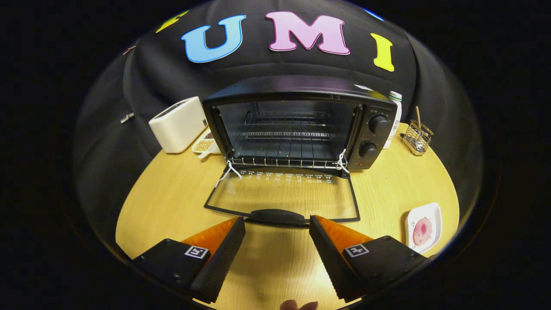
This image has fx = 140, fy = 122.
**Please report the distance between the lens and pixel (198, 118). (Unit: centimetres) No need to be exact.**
45

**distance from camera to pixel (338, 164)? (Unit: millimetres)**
249

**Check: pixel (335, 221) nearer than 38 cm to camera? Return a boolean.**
true

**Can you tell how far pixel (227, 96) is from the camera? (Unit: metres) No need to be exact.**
0.19

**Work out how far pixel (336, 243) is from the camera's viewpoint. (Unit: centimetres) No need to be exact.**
8

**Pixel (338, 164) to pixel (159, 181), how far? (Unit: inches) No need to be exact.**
20

